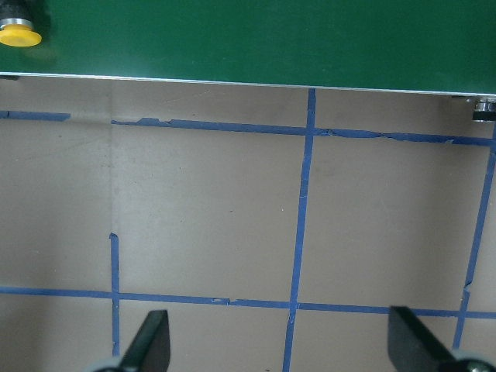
Input: What's the approach distance from the fingertips to the yellow button?
Options: 0.203 metres | 0.599 metres | 0.349 metres
Output: 0.203 metres
Input: Side offset from my fingertips to the yellow button?
Options: 0.238 metres to the right | 0.238 metres to the left
Output: 0.238 metres to the left
Input: How far is the yellow button from the tool's pointing line, up or down, in the wrist camera image?
Options: 0.181 metres up | 0.181 metres down
Output: 0.181 metres up
